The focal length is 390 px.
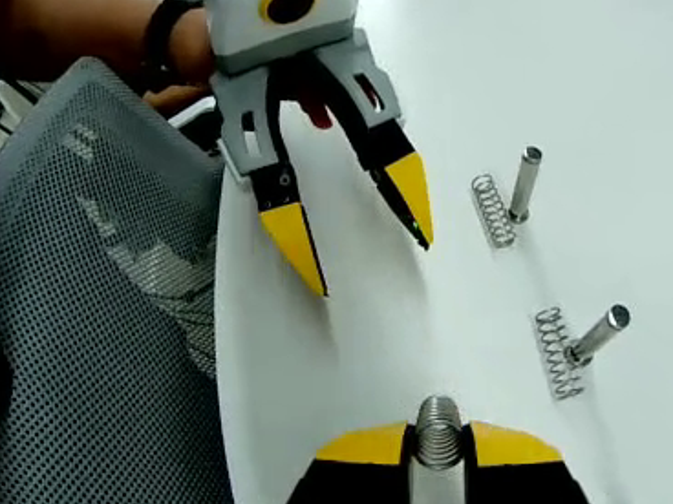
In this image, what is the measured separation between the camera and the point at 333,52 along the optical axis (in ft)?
0.650

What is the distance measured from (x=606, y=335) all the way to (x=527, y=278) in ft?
0.248

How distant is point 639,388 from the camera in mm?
158

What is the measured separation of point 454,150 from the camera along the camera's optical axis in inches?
11.02

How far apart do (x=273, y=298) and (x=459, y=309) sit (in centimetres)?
11.6

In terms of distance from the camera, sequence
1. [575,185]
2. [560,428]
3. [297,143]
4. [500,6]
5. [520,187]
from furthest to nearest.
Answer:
[500,6], [297,143], [575,185], [520,187], [560,428]

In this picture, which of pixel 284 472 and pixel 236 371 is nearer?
pixel 284 472

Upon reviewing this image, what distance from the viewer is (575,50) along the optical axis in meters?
0.334

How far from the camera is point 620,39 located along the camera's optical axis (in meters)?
0.341

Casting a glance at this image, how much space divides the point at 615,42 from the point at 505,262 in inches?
14.80

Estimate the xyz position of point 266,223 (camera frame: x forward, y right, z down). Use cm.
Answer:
(18.8, -3.5, -1.3)

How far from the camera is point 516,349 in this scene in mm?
192

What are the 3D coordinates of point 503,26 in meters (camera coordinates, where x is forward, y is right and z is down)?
(0.381, 0.187, -0.279)

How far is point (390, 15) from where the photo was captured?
0.436m

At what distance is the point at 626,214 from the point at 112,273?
35.1 centimetres

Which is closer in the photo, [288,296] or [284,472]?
[284,472]

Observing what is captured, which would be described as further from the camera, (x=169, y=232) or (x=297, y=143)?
(x=297, y=143)

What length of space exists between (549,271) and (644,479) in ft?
0.469

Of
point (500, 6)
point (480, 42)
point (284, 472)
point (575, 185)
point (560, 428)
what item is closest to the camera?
point (560, 428)

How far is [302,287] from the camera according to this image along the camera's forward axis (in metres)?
0.245

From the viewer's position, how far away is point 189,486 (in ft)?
0.653

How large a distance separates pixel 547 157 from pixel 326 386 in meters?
0.228

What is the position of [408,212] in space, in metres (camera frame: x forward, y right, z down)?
(0.194, 0.036, -0.020)
